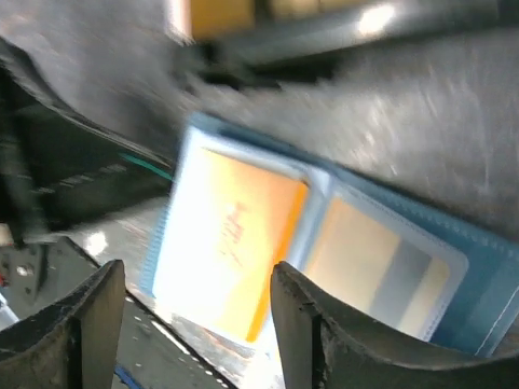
If a finger tracing straight across the picture must touch the tan card at [377, 263] before the orange card at [231, 236], does it start from the left or right?
right

In a selfie-style mirrored version of this photo, is the tan card at [377, 263] on the left side?
yes

